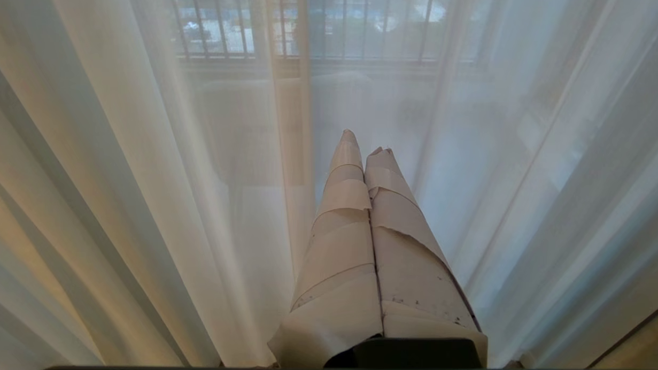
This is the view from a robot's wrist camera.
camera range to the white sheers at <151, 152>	54.1 centimeters.
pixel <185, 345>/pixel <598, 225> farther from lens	Pixel <185, 345>.
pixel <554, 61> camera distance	51.3 centimeters.
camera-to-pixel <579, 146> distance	60.0 centimeters.
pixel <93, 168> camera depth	52.0 centimeters.
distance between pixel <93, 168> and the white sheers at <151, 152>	8.3 centimeters.
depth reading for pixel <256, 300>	86.1 centimeters.
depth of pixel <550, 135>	59.5 centimeters.
